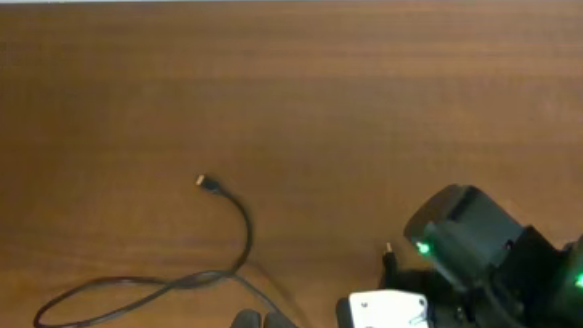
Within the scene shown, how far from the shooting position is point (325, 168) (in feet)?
2.131

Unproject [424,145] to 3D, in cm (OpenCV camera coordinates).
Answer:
(16.8, -2.4, 66.6)

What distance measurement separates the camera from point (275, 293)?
1.881 ft

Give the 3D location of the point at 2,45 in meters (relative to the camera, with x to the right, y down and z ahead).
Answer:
(-0.427, -0.174, 0.746)

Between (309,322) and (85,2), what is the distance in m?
0.583

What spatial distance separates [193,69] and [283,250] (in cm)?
29.1

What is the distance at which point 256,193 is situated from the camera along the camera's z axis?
63.1 centimetres

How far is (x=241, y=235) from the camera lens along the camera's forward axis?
1.987ft

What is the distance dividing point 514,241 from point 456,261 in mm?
42

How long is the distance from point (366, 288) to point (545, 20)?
49.2cm

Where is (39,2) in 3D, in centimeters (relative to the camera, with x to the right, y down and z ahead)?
(-39.3, -25.1, 78.8)

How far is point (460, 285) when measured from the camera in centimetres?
38.9

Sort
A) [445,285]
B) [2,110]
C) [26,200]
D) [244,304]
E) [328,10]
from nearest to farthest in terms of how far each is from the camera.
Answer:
[445,285] < [244,304] < [26,200] < [2,110] < [328,10]

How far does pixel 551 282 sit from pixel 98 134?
1.787 ft

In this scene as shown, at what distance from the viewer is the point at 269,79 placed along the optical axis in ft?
2.348

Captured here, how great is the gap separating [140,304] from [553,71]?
61.5cm

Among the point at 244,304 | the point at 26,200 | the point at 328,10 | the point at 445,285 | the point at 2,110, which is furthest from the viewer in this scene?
the point at 328,10

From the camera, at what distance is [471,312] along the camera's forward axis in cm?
40.2

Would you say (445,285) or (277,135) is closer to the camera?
(445,285)

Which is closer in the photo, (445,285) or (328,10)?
(445,285)

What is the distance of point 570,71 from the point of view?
72.5cm

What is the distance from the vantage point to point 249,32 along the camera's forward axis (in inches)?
29.80

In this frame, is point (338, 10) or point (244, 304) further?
point (338, 10)
